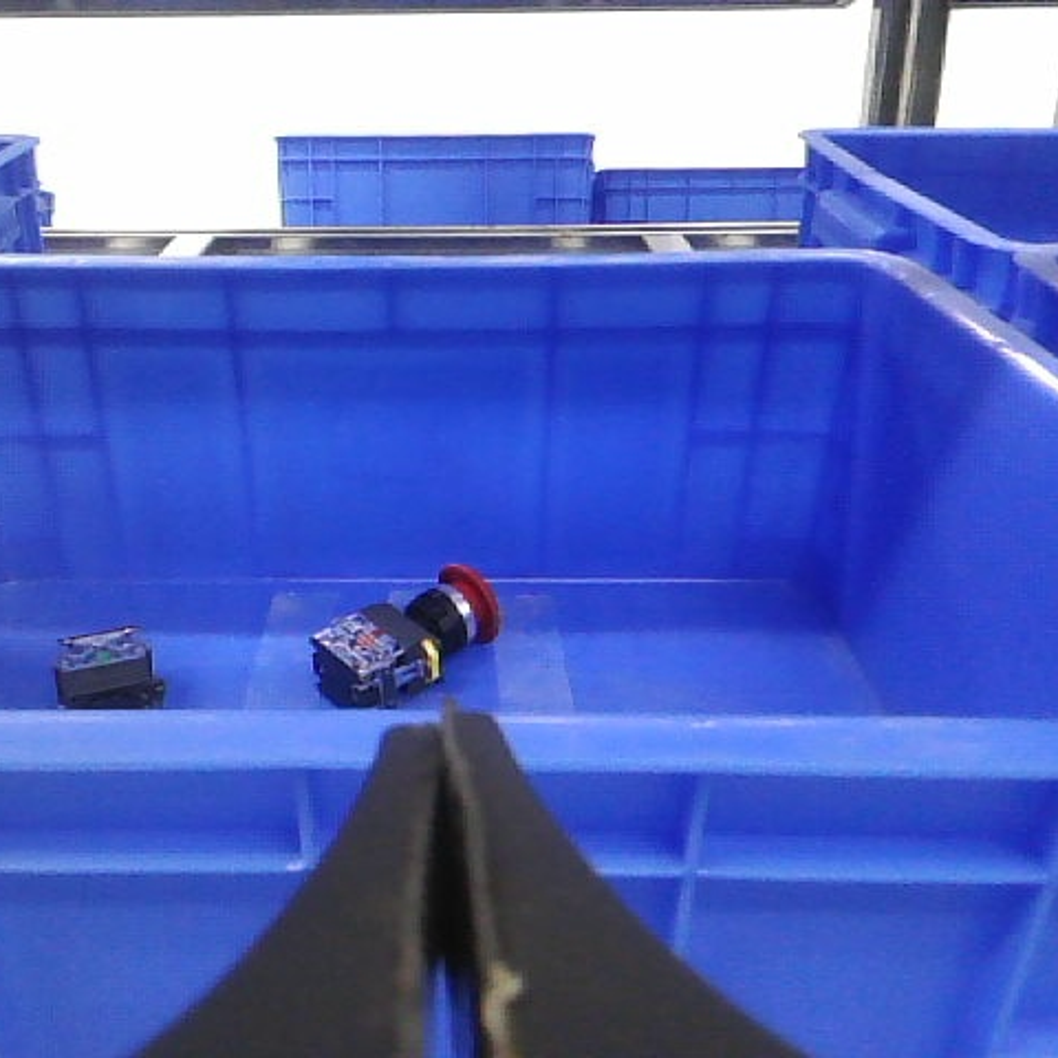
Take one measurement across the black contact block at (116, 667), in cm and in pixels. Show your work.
Actual span ≈ 3.7 cm
Edge pixels: (56, 667), (153, 667)
Span in pixels = 153 - 56 = 97 px
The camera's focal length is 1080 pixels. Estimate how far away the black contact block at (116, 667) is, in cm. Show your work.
Depth = focal length * actual span / span in pixels = 1080 * 3.7 / 97 = 41.2 cm
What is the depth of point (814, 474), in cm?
50.0
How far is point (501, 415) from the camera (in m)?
0.49
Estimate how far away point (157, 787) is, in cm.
19.4
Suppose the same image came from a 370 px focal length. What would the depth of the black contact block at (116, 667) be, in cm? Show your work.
Depth = focal length * actual span / span in pixels = 370 * 3.7 / 97 = 14.1 cm
